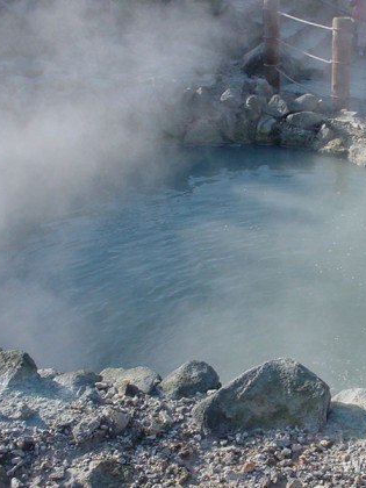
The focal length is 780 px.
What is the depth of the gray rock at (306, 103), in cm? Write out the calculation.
Edges: (291, 103), (318, 102)
True size ≈ 30.6 cm
Size in pixels = √((318 − 291)² + (103 − 102)²) = 27 px
Distance = focal length × true size ÷ size in pixels = 780 × 30.6 ÷ 27 = 884.0 cm
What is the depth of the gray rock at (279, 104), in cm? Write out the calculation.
Edges: (270, 97), (289, 113)
True size ≈ 28.4 cm
Size in pixels = √((289 − 270)² + (113 − 97)²) = 25 px
Distance = focal length × true size ÷ size in pixels = 780 × 28.4 ÷ 25 = 886.1 cm
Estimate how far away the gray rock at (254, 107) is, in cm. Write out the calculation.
Edges: (254, 94), (254, 120)
True size ≈ 29.7 cm
Size in pixels = 120 − 94 = 26 px
Distance = focal length × true size ÷ size in pixels = 780 × 29.7 ÷ 26 = 891.0 cm
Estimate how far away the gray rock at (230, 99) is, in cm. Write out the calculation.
Edges: (219, 98), (241, 98)
True size ≈ 25.2 cm
Size in pixels = 241 − 219 = 22 px
Distance = focal length × true size ÷ size in pixels = 780 × 25.2 ÷ 22 = 893.5 cm
